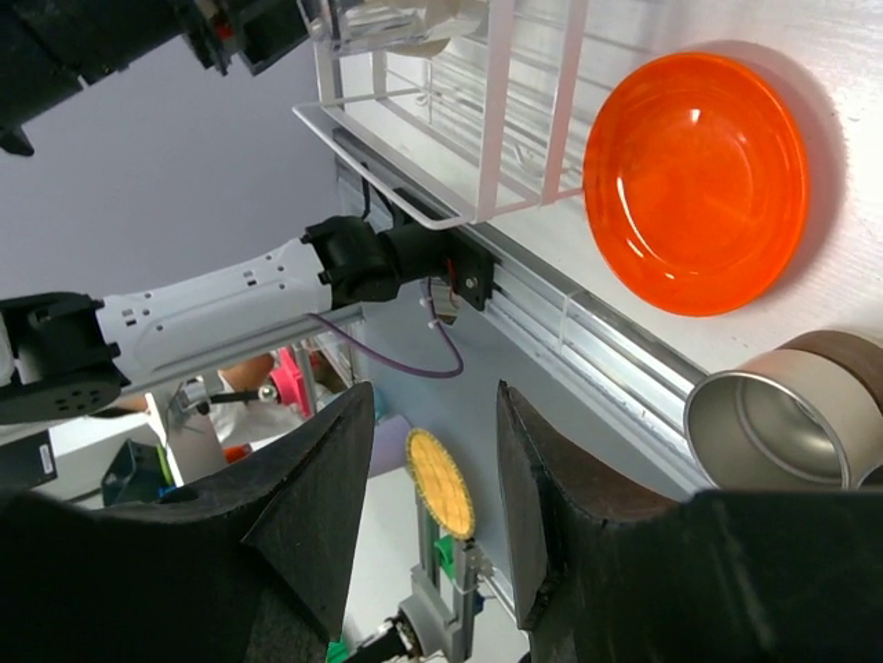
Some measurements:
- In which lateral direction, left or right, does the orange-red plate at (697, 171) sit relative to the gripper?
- For the orange-red plate at (697, 171), it's right.
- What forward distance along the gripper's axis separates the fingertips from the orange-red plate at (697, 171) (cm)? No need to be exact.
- 19 centimeters in the pointing direction.
